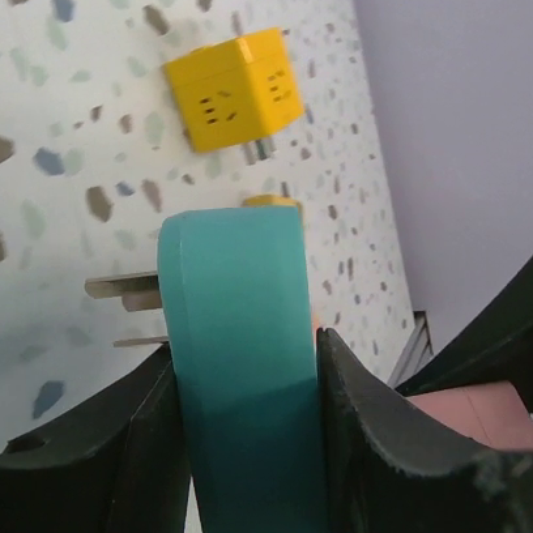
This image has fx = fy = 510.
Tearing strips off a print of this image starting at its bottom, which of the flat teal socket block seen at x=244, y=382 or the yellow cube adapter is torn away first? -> The flat teal socket block
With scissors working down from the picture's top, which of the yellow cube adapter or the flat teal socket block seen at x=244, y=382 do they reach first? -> The yellow cube adapter
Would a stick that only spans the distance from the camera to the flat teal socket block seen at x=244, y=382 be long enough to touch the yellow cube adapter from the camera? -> No
